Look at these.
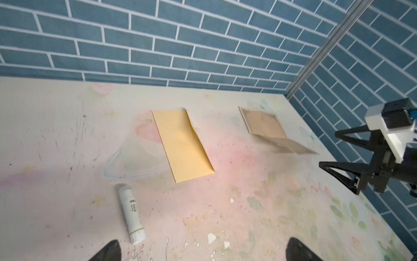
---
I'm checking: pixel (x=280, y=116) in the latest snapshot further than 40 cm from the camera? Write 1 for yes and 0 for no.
1
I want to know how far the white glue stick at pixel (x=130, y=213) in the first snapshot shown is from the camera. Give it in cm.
28.1 cm from the camera.
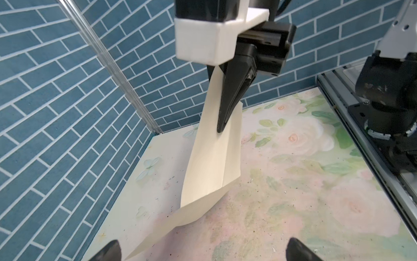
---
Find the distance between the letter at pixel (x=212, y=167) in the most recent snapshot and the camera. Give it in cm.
21.0 cm.
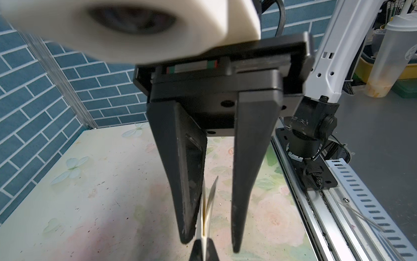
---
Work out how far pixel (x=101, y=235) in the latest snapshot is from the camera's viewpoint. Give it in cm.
Looks like 33.2 cm.
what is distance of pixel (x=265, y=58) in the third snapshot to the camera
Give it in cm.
About 9.0 cm from the camera.
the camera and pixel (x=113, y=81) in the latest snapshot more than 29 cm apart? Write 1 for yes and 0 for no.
1
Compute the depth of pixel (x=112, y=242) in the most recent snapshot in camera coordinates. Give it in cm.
31.7 cm or so.
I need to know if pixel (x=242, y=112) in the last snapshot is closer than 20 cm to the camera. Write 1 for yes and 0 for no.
1
